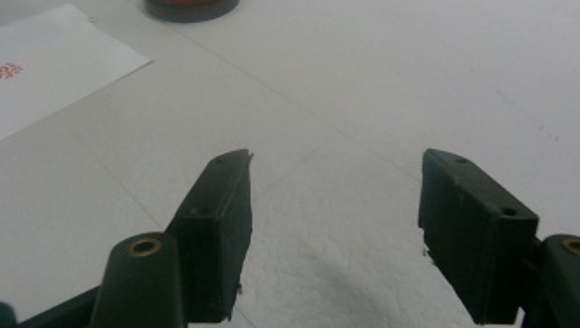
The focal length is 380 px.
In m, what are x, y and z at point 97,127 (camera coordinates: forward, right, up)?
(0.192, -0.096, 0.018)

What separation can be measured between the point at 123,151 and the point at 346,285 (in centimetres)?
11.9

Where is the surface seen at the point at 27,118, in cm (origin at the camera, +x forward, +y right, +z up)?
(19.7, -13.4, 2.3)

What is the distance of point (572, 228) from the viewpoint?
14.9 cm

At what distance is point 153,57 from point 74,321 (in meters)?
0.20

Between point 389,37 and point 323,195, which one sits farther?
point 389,37

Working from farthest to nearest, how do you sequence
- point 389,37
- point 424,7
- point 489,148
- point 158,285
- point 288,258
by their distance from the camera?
point 424,7 → point 389,37 → point 489,148 → point 288,258 → point 158,285

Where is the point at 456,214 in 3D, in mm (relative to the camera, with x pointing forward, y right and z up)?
(78, 35, -11)

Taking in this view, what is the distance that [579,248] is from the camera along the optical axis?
63 millimetres

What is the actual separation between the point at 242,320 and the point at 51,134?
13.5cm

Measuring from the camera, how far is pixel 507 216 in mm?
65

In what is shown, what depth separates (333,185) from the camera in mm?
167

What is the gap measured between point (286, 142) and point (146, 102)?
0.08 metres

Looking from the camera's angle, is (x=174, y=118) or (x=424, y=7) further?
(x=424, y=7)

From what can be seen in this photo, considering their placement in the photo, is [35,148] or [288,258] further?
[35,148]

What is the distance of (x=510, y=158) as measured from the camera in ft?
0.57

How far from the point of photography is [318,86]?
0.693 feet

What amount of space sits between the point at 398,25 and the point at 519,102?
96 mm

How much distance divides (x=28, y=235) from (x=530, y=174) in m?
0.21

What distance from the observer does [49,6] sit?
0.903 feet

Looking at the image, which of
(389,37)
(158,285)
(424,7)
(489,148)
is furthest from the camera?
(424,7)

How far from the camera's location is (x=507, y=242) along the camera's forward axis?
0.216 ft

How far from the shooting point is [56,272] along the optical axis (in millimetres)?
142
